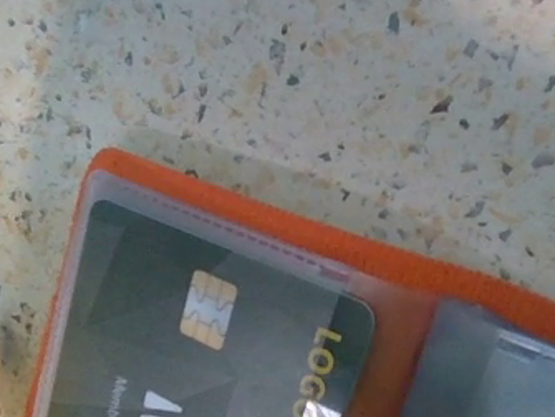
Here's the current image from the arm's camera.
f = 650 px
- Tell me if point 72,335 is nearer to the camera than 8 centimetres.
A: No
B: Yes
- A
- Tell me if point 171,199 is nearer to the camera than 8 centimetres.
A: No
B: Yes
- A
- Tell me if point 63,298 is nearer to the camera than 7 centimetres.
A: Yes
B: No
- B
- Tell me if point 443,298 is nearer to the camera than 5 centimetres.
A: Yes
B: No
- B
